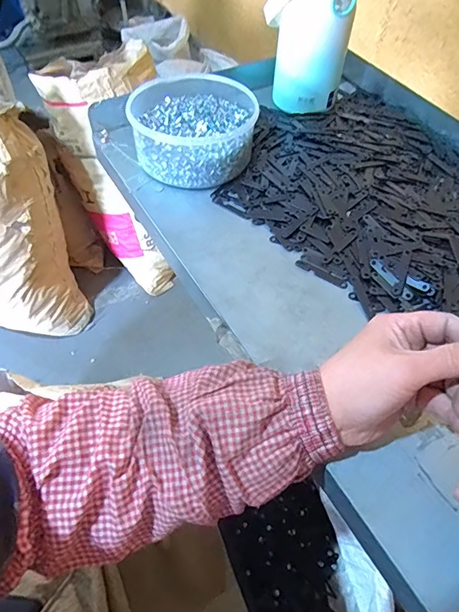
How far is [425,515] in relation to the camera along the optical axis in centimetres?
30.6

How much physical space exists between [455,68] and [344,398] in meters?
1.40

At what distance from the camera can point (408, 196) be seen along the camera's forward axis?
49.5 centimetres

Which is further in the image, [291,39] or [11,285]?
[11,285]

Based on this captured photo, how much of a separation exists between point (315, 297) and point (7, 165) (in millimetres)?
948

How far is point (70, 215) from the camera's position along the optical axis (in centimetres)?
147.9

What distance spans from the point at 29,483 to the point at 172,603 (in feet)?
0.89

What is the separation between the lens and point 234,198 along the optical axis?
51.2 cm

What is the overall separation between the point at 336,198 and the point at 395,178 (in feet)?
0.28

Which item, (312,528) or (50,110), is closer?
(312,528)

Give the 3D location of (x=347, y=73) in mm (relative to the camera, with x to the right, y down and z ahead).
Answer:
(181, -357, 678)

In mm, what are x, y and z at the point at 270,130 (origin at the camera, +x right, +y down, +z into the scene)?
(55, -234, 589)

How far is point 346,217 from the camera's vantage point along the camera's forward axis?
47.3cm

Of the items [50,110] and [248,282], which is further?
[50,110]

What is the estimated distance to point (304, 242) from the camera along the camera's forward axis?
1.509ft

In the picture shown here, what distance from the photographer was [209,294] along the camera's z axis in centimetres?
42.5

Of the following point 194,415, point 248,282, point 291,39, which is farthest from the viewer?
point 291,39

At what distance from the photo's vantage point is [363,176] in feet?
1.69

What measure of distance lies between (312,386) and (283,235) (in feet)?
0.71

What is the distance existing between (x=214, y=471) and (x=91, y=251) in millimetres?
1400

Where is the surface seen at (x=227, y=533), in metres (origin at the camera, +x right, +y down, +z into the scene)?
(-0.004, 0.345, 0.670)

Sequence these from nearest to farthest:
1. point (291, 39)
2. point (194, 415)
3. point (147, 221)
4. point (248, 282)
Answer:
point (194, 415), point (248, 282), point (147, 221), point (291, 39)

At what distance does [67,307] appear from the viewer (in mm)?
1351
